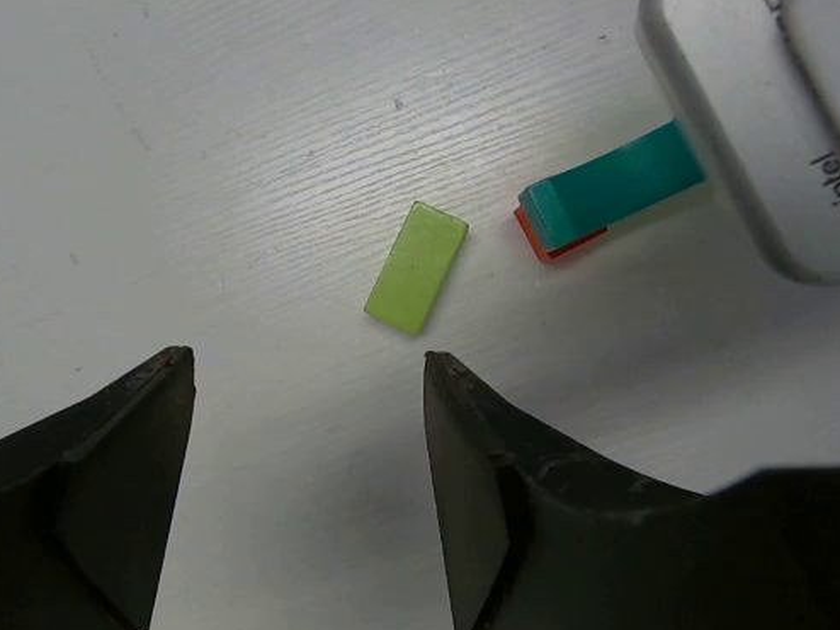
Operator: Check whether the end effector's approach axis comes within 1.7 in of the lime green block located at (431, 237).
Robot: No
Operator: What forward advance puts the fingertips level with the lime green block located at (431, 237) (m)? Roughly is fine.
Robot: 0.10 m
